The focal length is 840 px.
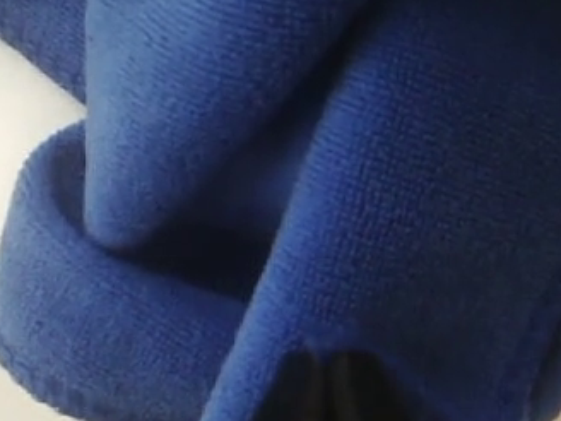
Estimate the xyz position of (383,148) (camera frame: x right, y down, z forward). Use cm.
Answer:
(1.4, -0.9, 11.6)

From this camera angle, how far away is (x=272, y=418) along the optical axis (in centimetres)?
9.6

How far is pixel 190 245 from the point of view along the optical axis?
0.151 m

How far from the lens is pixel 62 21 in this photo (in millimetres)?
169

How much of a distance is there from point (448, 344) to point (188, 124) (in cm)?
5.1

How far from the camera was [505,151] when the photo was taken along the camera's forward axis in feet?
0.397

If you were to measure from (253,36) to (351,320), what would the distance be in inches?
1.64

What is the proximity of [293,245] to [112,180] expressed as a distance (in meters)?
0.037

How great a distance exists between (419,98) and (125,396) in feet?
0.248

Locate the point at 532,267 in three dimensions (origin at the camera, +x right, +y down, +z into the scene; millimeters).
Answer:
(40, 9, 131)

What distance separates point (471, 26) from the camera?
118 mm

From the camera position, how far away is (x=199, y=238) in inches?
5.93

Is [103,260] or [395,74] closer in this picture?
[395,74]

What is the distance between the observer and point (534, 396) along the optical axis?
0.476 ft

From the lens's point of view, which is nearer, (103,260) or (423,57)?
(423,57)

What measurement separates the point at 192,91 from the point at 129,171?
0.068 ft

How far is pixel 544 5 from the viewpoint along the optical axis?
0.122 meters

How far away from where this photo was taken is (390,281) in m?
0.119

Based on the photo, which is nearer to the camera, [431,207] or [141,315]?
[431,207]

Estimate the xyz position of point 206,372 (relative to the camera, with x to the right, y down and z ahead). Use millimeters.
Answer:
(-13, 28, 147)

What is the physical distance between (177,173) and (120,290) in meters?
0.028
